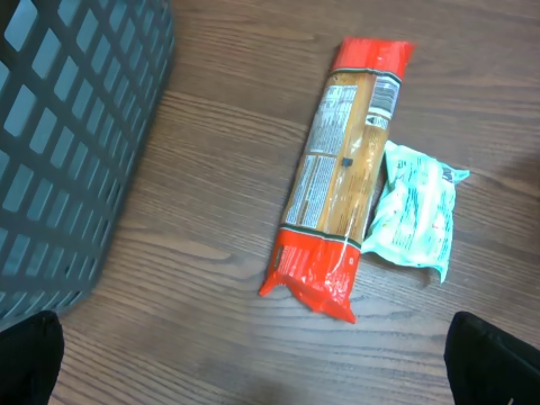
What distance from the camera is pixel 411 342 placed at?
1.131 ft

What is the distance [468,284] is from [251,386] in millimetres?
228

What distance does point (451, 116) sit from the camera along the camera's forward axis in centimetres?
41.2

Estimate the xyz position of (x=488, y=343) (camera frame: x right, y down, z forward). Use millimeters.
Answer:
(45, 29, 78)

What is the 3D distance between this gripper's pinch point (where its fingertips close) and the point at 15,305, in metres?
0.202

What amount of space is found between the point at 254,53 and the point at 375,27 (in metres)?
0.149

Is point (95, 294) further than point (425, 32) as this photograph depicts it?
No

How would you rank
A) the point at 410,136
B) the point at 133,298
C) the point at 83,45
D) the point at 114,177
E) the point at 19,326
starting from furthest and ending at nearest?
the point at 410,136, the point at 133,298, the point at 114,177, the point at 83,45, the point at 19,326

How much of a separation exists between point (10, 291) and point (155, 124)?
0.809 feet

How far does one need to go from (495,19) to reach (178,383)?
53.7cm

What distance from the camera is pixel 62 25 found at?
0.197m

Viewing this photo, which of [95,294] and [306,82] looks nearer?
[95,294]

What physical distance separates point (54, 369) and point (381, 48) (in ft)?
1.305

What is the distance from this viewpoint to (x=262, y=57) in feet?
1.428

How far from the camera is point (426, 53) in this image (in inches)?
17.16

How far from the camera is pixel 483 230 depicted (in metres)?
0.375

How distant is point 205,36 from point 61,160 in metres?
0.286

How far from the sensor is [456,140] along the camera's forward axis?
403 mm

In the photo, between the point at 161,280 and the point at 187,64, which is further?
the point at 187,64

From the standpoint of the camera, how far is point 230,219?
1.241 ft

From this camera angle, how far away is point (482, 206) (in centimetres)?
38.2

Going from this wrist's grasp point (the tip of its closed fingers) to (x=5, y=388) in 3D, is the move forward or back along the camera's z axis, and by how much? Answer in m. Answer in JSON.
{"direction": "back", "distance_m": 0.022}

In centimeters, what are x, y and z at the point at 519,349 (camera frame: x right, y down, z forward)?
(4.9, 2.9, 7.4)

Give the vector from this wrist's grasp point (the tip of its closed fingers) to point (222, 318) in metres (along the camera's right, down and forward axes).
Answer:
(-0.040, 0.079, 0.256)

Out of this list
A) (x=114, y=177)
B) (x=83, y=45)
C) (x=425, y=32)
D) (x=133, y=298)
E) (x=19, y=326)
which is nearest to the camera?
(x=19, y=326)

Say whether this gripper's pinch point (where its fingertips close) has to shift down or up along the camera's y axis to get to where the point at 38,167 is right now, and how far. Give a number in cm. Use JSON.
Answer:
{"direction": "up", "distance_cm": 5.5}

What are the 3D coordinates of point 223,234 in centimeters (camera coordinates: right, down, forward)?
(-4.8, 3.3, 37.4)
